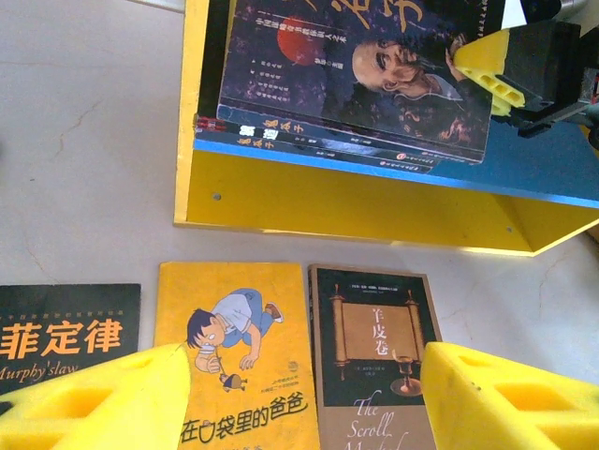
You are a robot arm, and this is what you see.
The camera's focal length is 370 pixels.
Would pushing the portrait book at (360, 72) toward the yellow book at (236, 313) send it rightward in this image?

no

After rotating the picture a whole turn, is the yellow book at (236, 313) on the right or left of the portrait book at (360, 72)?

left

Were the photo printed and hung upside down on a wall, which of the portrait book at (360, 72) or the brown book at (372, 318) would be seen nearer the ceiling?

the brown book

